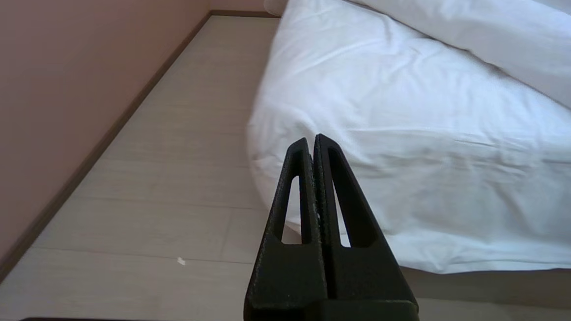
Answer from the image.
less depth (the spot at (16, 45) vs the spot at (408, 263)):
spot at (408, 263)
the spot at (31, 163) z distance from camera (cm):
90.2
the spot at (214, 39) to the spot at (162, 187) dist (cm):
131.3
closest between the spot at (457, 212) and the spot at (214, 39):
spot at (457, 212)
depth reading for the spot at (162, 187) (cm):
108.3
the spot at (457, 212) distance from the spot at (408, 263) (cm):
12.0
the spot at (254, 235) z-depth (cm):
94.9
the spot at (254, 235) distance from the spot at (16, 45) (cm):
82.4
